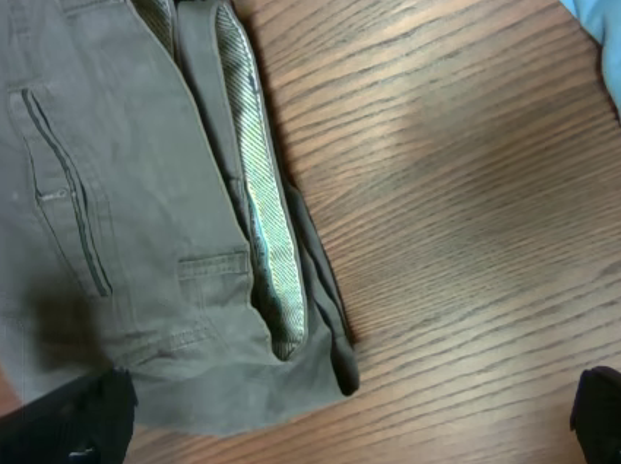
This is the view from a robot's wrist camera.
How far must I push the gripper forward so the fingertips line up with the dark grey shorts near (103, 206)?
about 20.0 centimetres

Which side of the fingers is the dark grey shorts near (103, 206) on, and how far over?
15.9 centimetres to the left

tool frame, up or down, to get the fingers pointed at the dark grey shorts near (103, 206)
down

